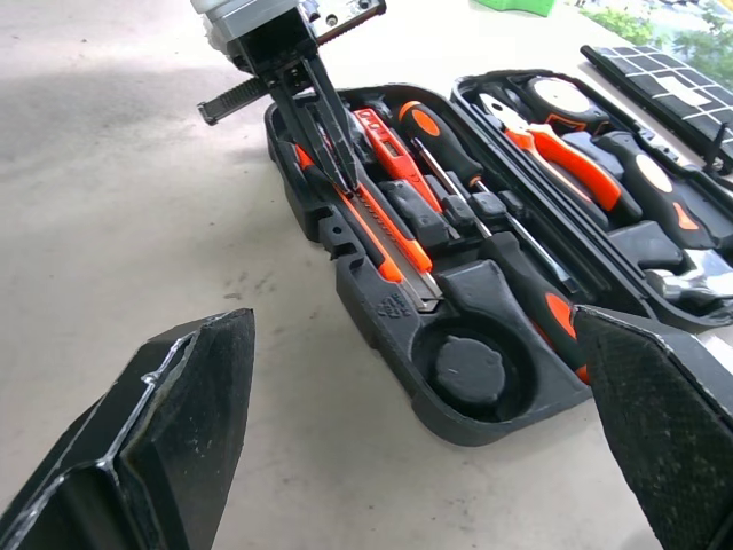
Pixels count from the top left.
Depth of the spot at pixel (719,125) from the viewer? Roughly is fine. 38 cm
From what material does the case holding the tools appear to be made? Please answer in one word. Plastic
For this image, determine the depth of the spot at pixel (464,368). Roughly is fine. 21 cm
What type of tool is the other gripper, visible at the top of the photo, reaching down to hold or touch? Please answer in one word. Knife
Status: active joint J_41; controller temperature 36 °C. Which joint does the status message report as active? Joint J_41
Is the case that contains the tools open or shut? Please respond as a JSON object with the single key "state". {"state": "open"}
